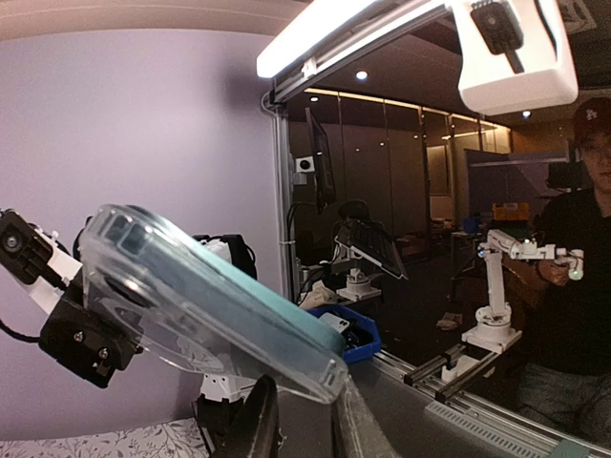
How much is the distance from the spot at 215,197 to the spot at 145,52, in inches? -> 15.0
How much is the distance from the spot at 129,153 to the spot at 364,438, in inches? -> 27.7
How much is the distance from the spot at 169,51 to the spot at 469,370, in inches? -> 42.5
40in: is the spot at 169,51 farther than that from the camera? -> nope
